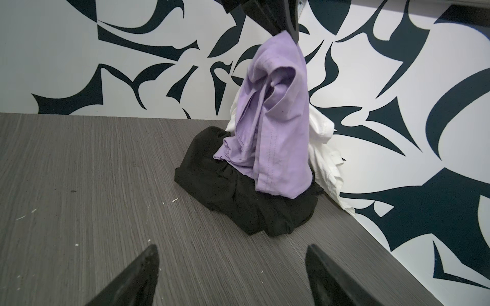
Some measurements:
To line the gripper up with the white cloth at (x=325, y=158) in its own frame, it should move 21 cm to the right and 10 cm down.
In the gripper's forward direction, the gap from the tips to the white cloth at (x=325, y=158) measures 28 cm.
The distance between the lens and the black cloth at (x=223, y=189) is 29 cm.
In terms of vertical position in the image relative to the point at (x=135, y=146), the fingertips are further down.
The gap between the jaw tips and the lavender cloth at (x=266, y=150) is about 16 cm.
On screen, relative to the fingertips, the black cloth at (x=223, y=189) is higher.
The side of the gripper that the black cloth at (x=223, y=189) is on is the left.
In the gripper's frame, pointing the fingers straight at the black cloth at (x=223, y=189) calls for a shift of 2 cm to the left and 9 cm down.
